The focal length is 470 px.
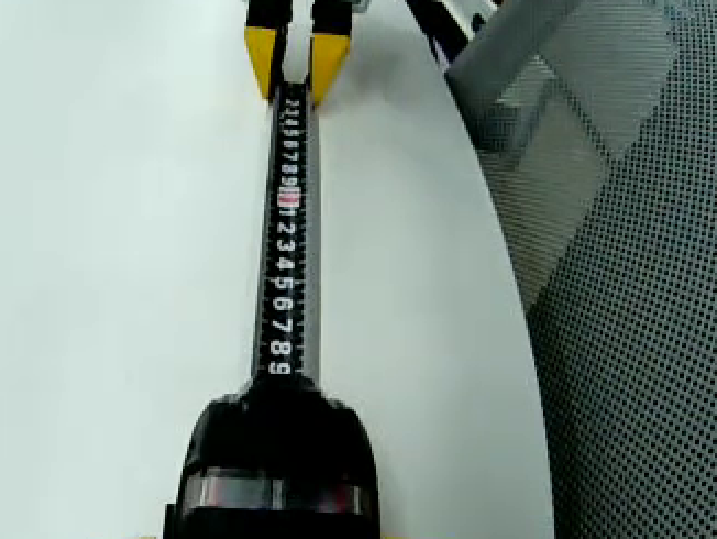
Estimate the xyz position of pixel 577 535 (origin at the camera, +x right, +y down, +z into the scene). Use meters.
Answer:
(0.104, 0.115, 0.171)

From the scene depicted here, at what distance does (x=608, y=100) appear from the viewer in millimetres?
231

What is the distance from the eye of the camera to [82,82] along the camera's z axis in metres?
0.283

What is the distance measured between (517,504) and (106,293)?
7.84 inches

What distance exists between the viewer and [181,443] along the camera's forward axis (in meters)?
0.158

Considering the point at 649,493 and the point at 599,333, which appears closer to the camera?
the point at 649,493

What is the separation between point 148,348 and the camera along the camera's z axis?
177 mm

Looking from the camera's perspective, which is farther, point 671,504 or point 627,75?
point 627,75

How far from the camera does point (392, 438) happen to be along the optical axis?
0.174 m

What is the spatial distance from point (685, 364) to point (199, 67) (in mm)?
343

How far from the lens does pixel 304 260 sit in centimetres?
21.2

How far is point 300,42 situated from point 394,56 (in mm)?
76

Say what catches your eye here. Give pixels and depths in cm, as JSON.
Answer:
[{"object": "black tape measure case", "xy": [278, 529], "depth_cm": 7.8}]

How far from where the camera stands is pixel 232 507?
0.079 meters

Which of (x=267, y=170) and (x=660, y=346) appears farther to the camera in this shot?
(x=267, y=170)

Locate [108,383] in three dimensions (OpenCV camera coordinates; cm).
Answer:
(-9.9, 4.5, 16.5)

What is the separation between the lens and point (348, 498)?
0.086m

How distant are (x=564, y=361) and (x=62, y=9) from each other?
541 millimetres
